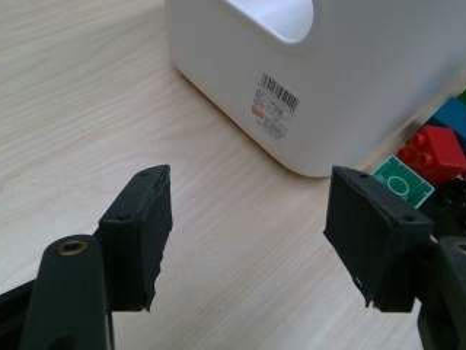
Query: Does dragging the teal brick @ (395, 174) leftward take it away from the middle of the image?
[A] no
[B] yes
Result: [A]
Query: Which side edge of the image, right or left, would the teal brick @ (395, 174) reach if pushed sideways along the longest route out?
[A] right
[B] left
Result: [B]
